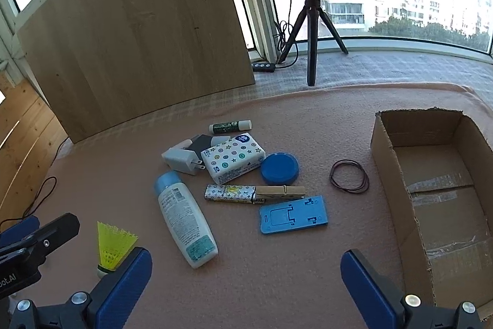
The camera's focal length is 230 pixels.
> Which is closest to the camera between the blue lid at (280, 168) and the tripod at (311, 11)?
the blue lid
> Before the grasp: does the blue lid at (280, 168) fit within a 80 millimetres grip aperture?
yes
